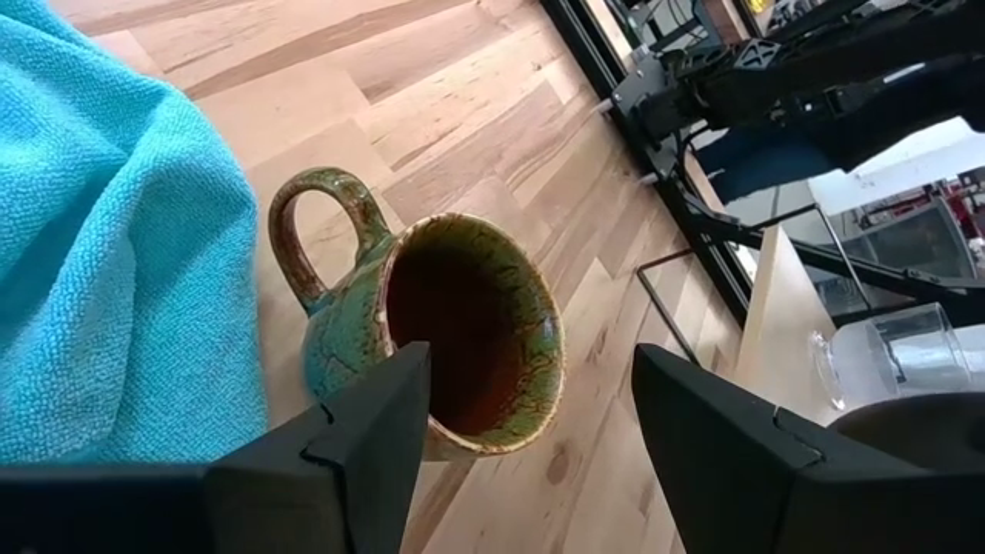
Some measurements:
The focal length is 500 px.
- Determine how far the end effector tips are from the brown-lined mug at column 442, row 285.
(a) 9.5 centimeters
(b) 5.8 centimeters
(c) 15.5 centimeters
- c
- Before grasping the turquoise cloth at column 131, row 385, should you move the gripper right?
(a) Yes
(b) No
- b
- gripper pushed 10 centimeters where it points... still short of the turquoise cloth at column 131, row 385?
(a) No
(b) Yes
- a
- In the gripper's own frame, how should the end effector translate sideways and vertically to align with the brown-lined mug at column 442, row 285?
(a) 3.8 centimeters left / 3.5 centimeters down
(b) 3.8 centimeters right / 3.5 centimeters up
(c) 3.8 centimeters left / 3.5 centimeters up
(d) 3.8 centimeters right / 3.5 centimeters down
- a
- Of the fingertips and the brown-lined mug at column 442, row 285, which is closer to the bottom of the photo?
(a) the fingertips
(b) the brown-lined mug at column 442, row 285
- a
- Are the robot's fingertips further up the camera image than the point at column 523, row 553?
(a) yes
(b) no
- a
